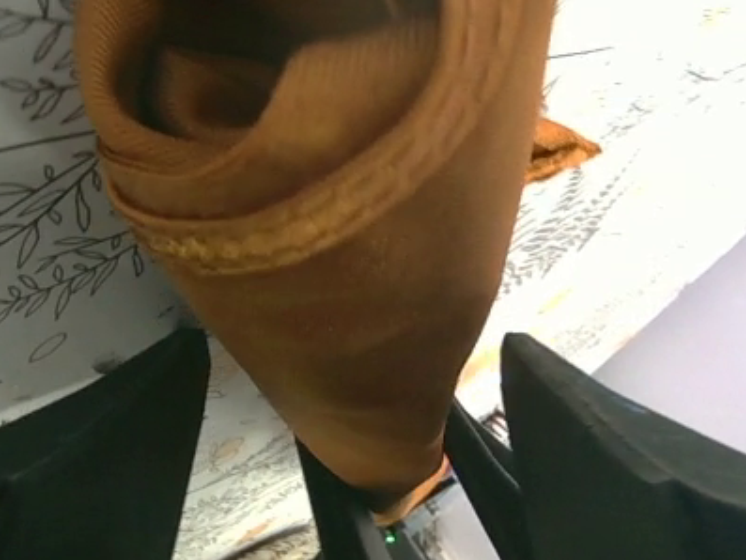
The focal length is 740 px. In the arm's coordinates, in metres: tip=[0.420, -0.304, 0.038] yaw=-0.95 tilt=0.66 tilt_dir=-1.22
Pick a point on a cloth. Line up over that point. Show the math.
Cloth: at (326, 87)
Going straight down, the gripper lands at: (293, 275)
Gap right in the image ≈ -0.007 m, after correcting for the viewing angle (in raw pixels, the point is right of the landing spot)
Gap up in the image ≈ 0.085 m
Image right, in the arm's axes = (cos(yaw), sin(yaw)) = (cos(-0.95), sin(-0.95)) = (0.582, -0.813)
Image up, in the arm's axes = (-sin(yaw), cos(yaw)) = (0.813, 0.582)
Move = gap right * image right + gap up * image up = -0.007 * (0.582, -0.813) + 0.085 * (0.813, 0.582) = (0.065, 0.055) m
Target = tip + move = (0.420, -0.304) + (0.065, 0.055) = (0.485, -0.249) m
Length of the move = sqrt(0.065^2 + 0.055^2) = 0.085 m
Lined up before the move (within 0.02 m)? 0.085 >= 0.02, so no
